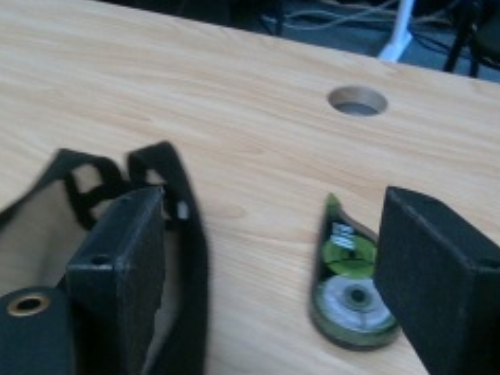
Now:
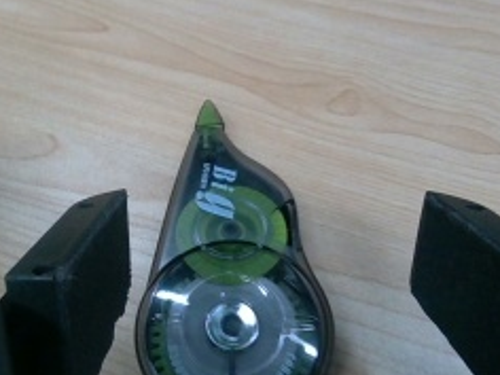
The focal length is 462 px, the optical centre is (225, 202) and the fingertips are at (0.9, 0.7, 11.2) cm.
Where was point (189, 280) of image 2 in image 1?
[332, 276]
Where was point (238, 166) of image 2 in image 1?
[352, 225]
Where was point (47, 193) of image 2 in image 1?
[242, 235]
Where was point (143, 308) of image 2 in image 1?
[310, 288]
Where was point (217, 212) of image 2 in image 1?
[344, 246]
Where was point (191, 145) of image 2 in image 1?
[323, 215]
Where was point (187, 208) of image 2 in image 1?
[327, 243]
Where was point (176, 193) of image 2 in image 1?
[318, 238]
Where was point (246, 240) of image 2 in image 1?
[360, 259]
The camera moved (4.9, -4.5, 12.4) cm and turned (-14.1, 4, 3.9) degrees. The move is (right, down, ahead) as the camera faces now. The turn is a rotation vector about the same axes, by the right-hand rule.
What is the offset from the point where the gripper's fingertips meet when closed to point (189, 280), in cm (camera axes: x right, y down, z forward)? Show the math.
Match in image 1: (332, 276)
Lens distortion: small
Corrected for the turn = (332, 276) rotated by (14.1, -4, -3.9) degrees = (299, 155)
Disparity in y = 155 - 280 = -125 px
Pixels from centre = 155 - 202 = -47 px
Depth = (focal length * move down - pixels from centre * move ahead) / disparity = (462 * (-4.5) - (-47) * 12.4) / (-125) = (-2079 - (-582.8)) / (-125) = -1496.2 / (-125) = 12.0 cm
Right of the camera = (x - centre x) * depth / focal length = (189 - 225) * 12.0 / 462 = -0.9 cm
Down from the camera = (y - centre y) * depth / focal length = (280 - 202) * 12.0 / 462 = 2.0 cm
From the fingertips = (right, down, depth) - fingertips = (-0.9, 2.0, 12.0) - (0.9, 0.7, 11.2) = (-1.8, 1.3, 0.8) cm
Would the fingertips close on that exact spot? maybe
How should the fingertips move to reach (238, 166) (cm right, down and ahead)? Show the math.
Match in image 1: (352, 225)
Lens distortion: small
Corrected for the turn = (352, 225) rotated by (14.1, -4, -3.9) degrees = (317, 103)
Disparity in x = 317 - 238 = 79 px
Pixels from centre = 317 - 225 = 92 px
Depth = (focal length * move right - pixels from centre * move ahead) / disparity = (462 * 4.9 - 92 * 12.4) / 79 = (2263.8 - 1140.8) / 79 = 1123 / 79 = 14.2 cm
Right of the camera = (x - centre x) * depth / focal length = (238 - 225) * 14.2 / 462 = 0.4 cm
Down from the camera = (y - centre y) * depth / focal length = (166 - 202) * 14.2 / 462 = -1.1 cm
From the fingertips = (right, down, depth) - fingertips = (0.4, -1.1, 14.2) - (0.9, 0.7, 11.2) = (-0.5, -1.8, 3.0) cm
Would the fingertips close on that exact spot? no
